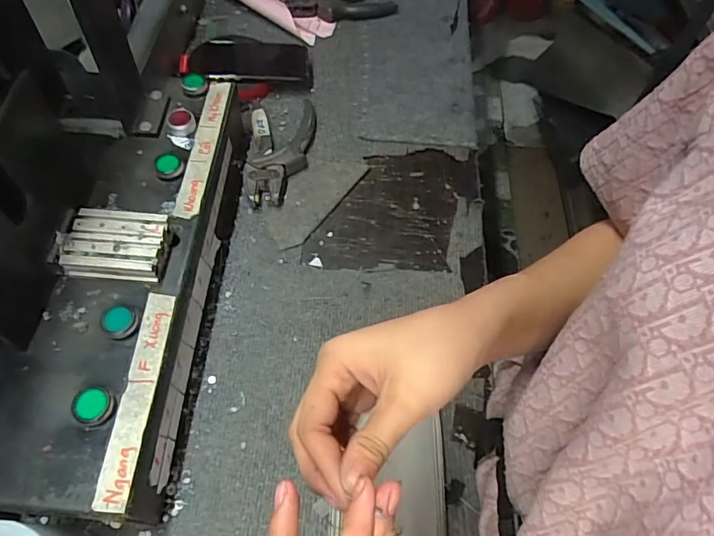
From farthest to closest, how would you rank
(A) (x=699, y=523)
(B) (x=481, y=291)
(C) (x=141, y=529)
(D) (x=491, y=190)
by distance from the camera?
(D) (x=491, y=190)
(C) (x=141, y=529)
(B) (x=481, y=291)
(A) (x=699, y=523)

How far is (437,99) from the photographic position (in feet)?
2.20

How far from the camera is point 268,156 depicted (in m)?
0.56

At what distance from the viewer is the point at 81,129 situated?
0.48 m

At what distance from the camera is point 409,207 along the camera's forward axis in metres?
0.58

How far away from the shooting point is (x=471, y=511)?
1.358 feet

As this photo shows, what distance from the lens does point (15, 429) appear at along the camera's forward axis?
33.5 centimetres

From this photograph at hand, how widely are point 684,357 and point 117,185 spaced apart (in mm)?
454

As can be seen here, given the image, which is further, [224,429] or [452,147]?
[452,147]

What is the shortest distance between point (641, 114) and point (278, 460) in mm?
381

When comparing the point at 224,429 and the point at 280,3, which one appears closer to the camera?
the point at 224,429

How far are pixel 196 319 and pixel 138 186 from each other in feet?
0.46

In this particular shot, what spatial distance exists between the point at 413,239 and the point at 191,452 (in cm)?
32.1

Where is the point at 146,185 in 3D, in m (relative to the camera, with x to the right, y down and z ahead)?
(-0.204, -0.080, 0.455)

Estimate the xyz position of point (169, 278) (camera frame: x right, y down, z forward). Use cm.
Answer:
(-16.6, 0.9, 41.5)

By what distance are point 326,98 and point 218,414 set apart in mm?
434

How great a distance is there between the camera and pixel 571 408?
11.21 inches

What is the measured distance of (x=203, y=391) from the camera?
0.45m

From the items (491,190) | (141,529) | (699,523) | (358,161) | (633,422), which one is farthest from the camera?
(491,190)

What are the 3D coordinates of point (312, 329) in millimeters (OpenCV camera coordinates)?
(-46, 62, 490)

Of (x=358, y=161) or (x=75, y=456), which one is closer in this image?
(x=75, y=456)

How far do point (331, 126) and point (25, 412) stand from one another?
18.16 inches

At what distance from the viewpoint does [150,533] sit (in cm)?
38.4
